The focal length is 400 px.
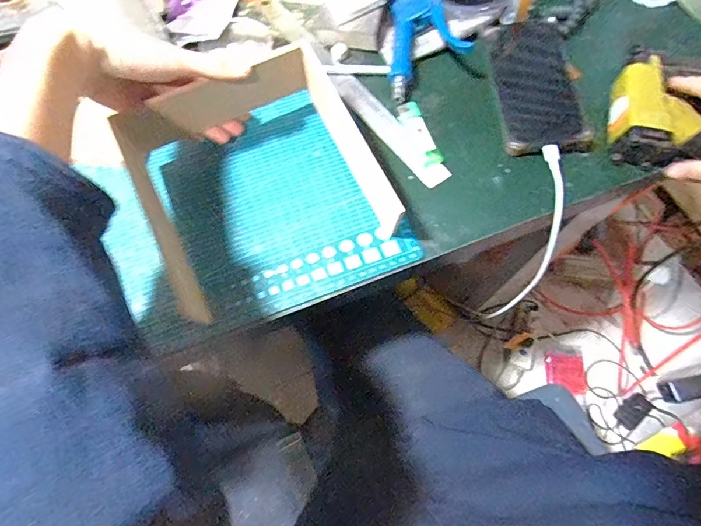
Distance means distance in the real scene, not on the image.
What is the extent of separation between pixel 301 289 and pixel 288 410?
0.741 ft

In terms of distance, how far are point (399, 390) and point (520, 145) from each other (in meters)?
0.315

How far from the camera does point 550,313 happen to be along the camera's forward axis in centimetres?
110.6

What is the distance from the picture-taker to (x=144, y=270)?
367mm

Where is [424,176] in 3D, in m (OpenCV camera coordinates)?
(0.073, -0.085, 0.400)

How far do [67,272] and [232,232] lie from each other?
205mm

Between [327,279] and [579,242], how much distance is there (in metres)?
1.015

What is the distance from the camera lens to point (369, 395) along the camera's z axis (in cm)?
51.4

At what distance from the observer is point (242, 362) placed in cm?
51.6

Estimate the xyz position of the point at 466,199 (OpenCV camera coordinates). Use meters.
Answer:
(0.114, -0.062, 0.397)

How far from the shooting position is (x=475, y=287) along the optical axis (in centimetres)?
98.9

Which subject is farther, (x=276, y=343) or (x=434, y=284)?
(x=434, y=284)

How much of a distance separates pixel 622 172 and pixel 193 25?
49.3 centimetres

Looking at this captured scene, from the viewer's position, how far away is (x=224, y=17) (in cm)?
47.2

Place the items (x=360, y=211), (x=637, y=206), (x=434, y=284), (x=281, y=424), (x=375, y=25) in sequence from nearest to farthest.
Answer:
(x=360, y=211) → (x=375, y=25) → (x=281, y=424) → (x=434, y=284) → (x=637, y=206)

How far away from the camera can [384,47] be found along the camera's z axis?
0.456 m

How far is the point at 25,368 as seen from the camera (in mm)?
150

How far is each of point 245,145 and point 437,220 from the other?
211 mm

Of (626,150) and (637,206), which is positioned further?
(637,206)

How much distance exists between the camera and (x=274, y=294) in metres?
0.354

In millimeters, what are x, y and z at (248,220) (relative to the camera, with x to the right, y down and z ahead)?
(-97, -40, 385)

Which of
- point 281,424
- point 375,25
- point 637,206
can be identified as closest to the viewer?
point 375,25

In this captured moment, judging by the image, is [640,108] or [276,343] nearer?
[640,108]
